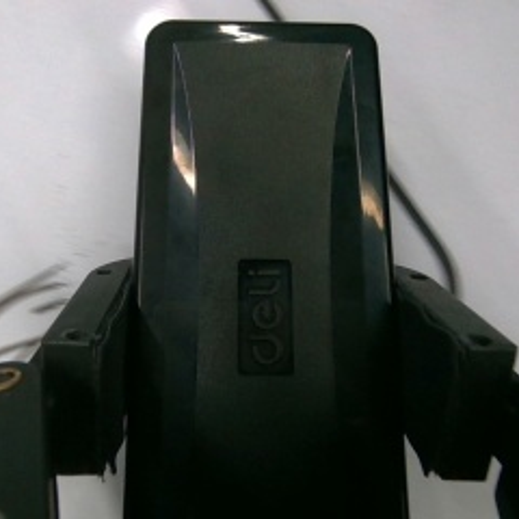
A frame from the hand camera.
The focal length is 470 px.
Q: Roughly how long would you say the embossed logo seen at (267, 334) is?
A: 1.8 cm.
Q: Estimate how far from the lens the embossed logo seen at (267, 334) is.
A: 7.6 cm.
